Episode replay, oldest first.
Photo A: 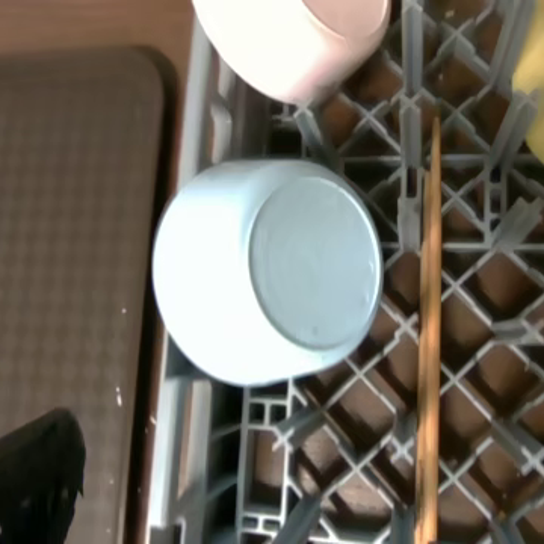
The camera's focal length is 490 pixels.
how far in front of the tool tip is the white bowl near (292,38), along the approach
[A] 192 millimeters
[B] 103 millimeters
[A]
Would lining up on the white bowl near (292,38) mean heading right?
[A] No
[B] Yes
[A]
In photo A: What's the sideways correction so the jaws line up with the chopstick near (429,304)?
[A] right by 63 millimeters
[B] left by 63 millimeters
[A]
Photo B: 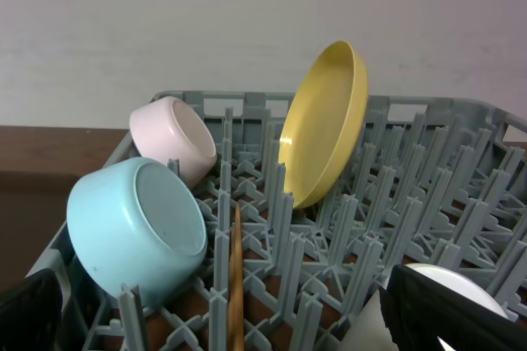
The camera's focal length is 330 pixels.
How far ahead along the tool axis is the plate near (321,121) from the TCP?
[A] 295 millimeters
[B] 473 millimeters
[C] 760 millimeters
[A]
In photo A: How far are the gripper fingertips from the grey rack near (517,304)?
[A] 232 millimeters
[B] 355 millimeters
[A]
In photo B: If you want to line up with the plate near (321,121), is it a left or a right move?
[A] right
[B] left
[A]
